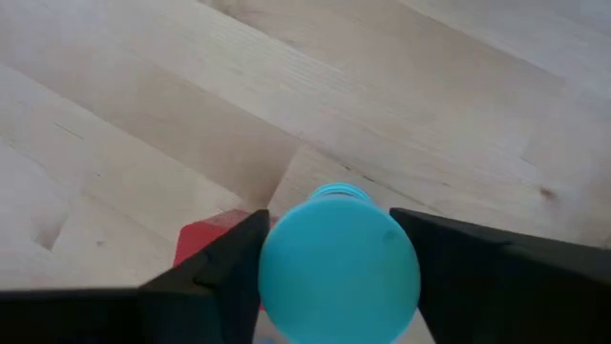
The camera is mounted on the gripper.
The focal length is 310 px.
1. Check whether the distance from the camera to the spot at <345, 49> is below 25 centimetres. (Y/N)
Y.
2. Check whether the distance from the camera to the spot at <299, 159> is below 30 centimetres. (Y/N)
Y.
3. Check whether the distance from the camera to the spot at <382, 161> is below 7 centimetres. (Y/N)
N.
4. Check whether the distance from the camera to the spot at <406, 132> is below 12 centimetres. (Y/N)
N.
5. Check whether the distance from the camera to the spot at <352, 48> is below 30 centimetres. (Y/N)
Y.
6. Check whether the distance from the camera to the spot at <212, 247> is below 6 centimetres. (Y/N)
N.
7. Give me the depth of the spot at <153, 214>.
19.5 centimetres.
